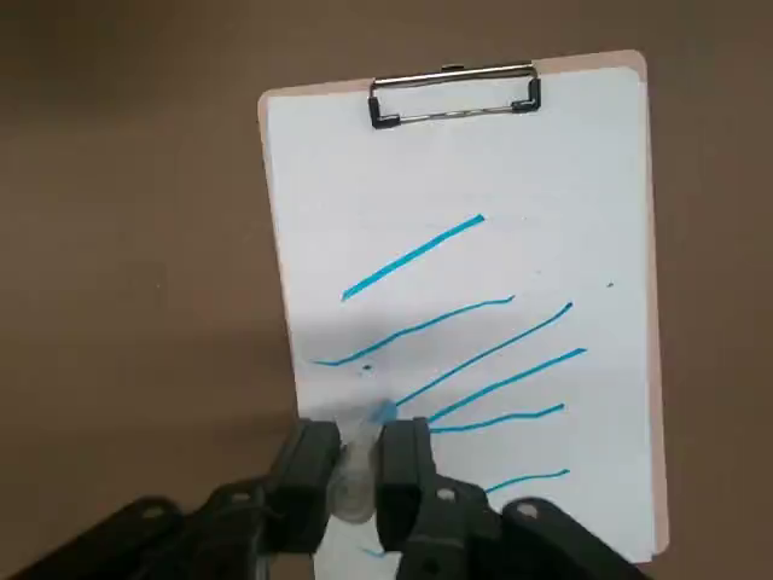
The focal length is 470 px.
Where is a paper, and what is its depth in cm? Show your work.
Pixel: (463, 259)
Edge pixels: (288, 326), (648, 313)
Apparent size = sqrt((648 - 288)**2 + (326 - 313)**2) = 360 px
Physical size ~ 21.6 cm
Depth = focal length * physical size / apparent size = 470 * 21.6 / 360 = 28.2 cm
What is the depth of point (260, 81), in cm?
26.2
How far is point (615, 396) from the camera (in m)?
0.285
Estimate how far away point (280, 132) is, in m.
0.264
